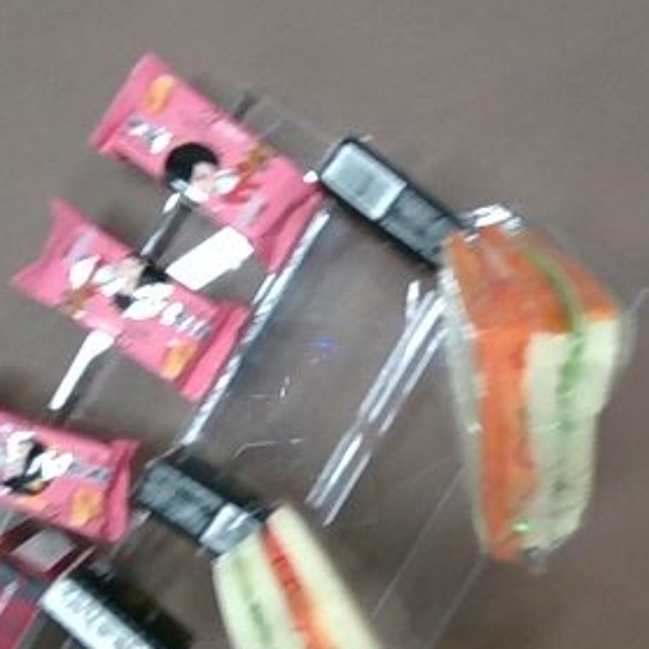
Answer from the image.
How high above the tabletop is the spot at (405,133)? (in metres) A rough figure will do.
around 0.00m
